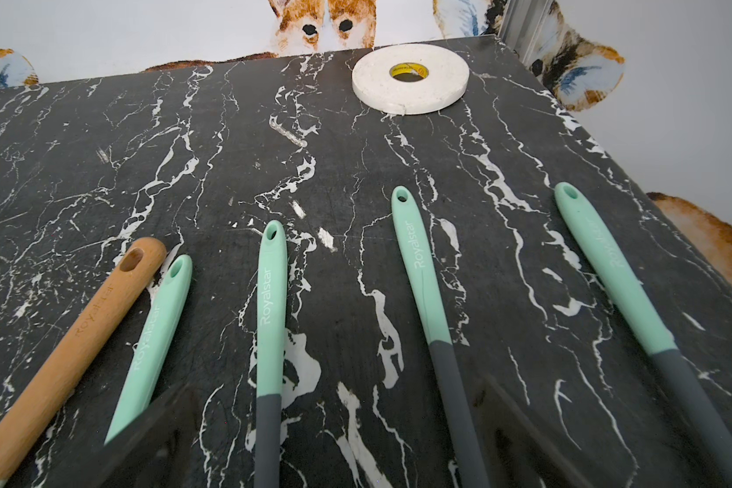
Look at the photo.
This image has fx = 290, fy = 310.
Need to align with the mint-handled spatula at (588, 229): what's my horizontal and vertical correction? (Unit: m) Round it.
Answer: Right by 0.16 metres; up by 0.01 metres
How far must I translate sideways so my jaws align with the wooden handle at (9, 443)? (Unit: m) Round it.
Answer: Left by 0.15 metres
How far does the arm still need to advance before the fingertips are even with the mint-handled spatula at (588, 229)? (Unit: m) Round it.
Answer: ~0.10 metres
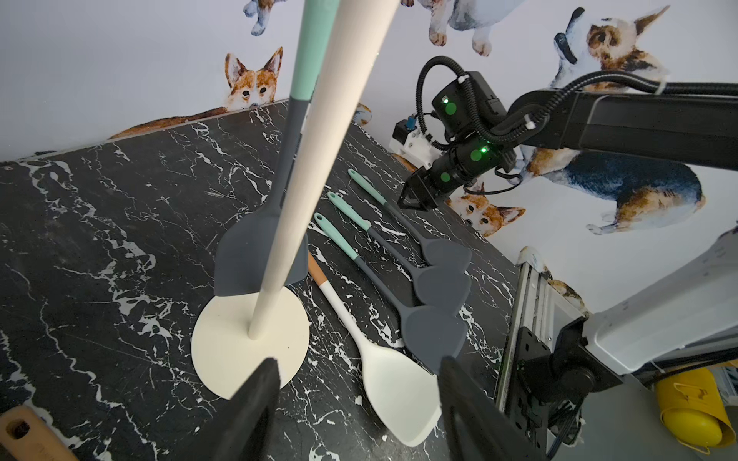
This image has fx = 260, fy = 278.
How far must I translate sideways so my jaws align with the spatula at (431, 330)? (Unit: m) Round it.
Answer: Right by 0.11 metres
How far does the arm still need to advance before the fingertips are even with the wooden handle at (319, 279)? (Unit: m) Round it.
Answer: ~0.25 metres
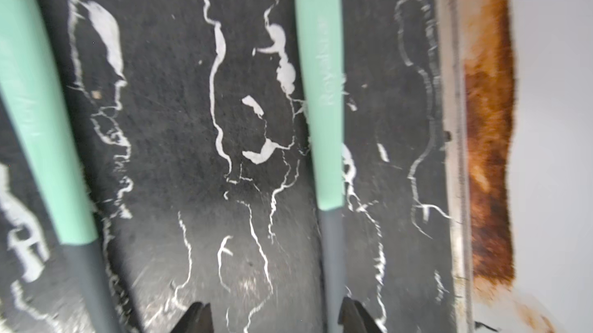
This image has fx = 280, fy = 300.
How far must I translate sideways so my jaws align with the mint-handled spatula at (5, 11)? (Unit: m) Round it.
Answer: Left by 0.09 metres
How far does the arm still need to advance before the fingertips are even with the mint-handled spatula at (5, 11)? (Unit: m) Round it.
Answer: ~0.04 metres
